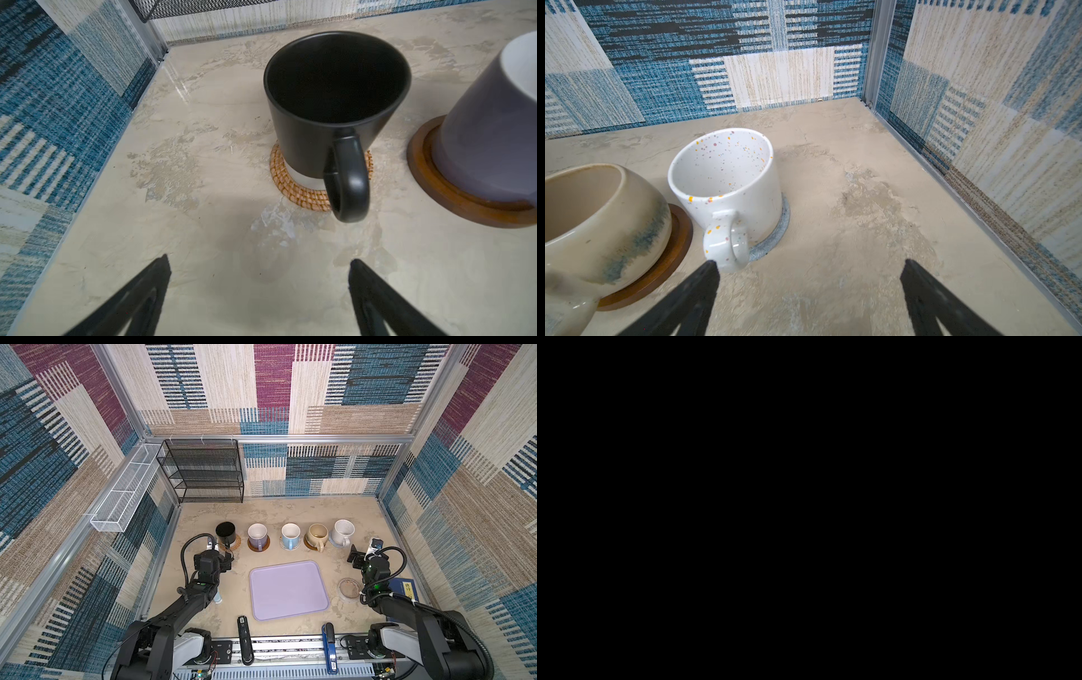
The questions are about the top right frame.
(1) Estimate how far the blue-grey coaster at (774, 235) sits to the left or right of the gripper tips. A rough figure will do.
Solution: Left: 4 cm
(2) At what distance from the camera does the speckled white cup at (724, 179) appear? A rough figure will do.
Solution: 23 cm
(3) Work out how far left or right the beige cup at (598, 215) is from the claw. A rough figure will do.
Solution: Left: 15 cm
(4) The distance from the gripper fingertips to the brown coaster at (673, 253) is what? A rough figure will do.
Solution: 19 cm
